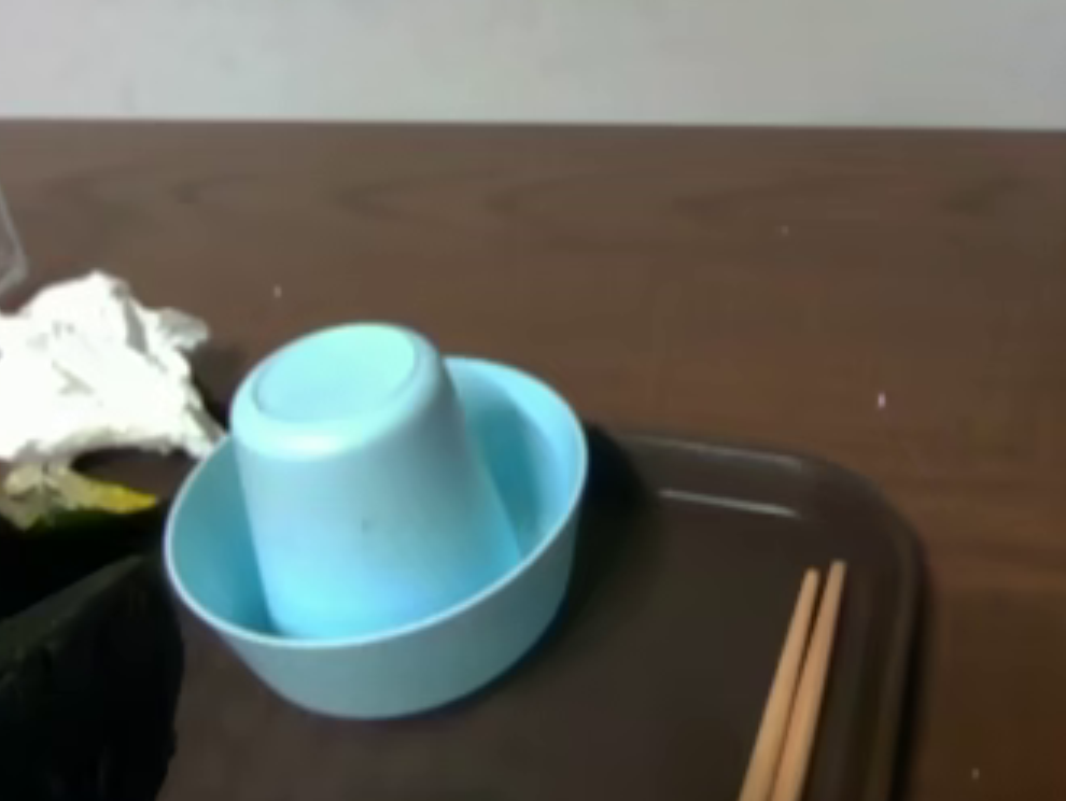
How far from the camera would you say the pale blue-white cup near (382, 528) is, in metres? Around 0.267 m.
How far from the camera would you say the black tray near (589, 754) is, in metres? Around 0.274 m.
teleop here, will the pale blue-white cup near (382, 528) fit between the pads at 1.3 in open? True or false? False.
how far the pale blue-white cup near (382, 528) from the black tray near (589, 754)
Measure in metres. I'd say 0.081 m.
